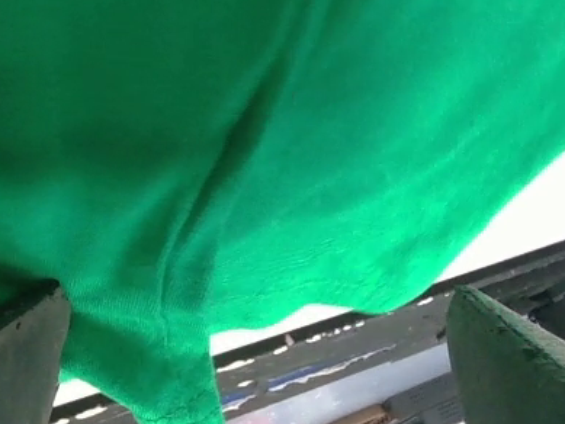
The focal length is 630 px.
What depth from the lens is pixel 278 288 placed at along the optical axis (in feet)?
0.634

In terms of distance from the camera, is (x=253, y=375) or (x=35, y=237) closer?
(x=35, y=237)

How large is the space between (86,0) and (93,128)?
0.080 feet

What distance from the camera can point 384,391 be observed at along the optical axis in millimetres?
572

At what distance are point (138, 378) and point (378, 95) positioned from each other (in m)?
0.104

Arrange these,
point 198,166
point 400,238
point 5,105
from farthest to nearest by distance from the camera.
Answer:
point 400,238 > point 198,166 > point 5,105

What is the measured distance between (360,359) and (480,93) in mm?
279

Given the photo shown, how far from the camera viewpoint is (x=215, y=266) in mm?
159

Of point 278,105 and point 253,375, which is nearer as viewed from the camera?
point 278,105

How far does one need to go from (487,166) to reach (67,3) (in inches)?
5.06

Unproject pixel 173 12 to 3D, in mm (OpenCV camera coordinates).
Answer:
(-16, -29, 90)

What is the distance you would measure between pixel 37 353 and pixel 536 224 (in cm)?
23.8

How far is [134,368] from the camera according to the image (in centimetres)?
17.1

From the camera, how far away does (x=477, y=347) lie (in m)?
0.122

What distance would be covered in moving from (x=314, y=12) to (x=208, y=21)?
0.017 m

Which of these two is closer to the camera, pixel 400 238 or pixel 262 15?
pixel 262 15

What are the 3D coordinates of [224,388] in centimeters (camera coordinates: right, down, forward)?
(-3.0, 9.0, 32.3)

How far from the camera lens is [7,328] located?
0.115m

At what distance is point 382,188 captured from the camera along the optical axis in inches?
6.15

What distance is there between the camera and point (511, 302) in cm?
40.6

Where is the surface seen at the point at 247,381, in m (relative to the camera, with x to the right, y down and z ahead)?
(-0.018, 0.088, 0.330)

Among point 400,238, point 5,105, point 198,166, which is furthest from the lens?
point 400,238

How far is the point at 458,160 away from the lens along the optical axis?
16.5 cm
